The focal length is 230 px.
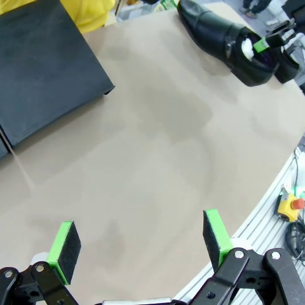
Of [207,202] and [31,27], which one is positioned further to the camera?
[207,202]

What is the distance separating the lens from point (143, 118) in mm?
488

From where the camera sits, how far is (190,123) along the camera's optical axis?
527 millimetres

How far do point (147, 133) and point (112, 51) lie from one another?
0.228 metres

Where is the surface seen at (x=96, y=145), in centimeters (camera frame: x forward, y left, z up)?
(43.5, 10.8, 1.4)

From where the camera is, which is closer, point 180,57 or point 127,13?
point 180,57

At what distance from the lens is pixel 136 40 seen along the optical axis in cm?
55.6

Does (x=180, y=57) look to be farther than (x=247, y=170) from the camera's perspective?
Yes

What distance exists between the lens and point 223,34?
46.8 cm

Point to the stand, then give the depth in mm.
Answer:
(34, 70), 349 mm

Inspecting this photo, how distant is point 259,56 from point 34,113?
1.533 ft

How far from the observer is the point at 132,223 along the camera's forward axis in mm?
413

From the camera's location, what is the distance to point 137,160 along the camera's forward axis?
45.5cm

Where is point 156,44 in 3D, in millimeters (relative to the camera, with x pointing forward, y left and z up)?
(575, -14, 289)

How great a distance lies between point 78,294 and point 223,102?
1.830 ft

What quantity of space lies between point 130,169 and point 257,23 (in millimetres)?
3008

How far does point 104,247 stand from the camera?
15.03 inches

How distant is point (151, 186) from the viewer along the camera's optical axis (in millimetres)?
448
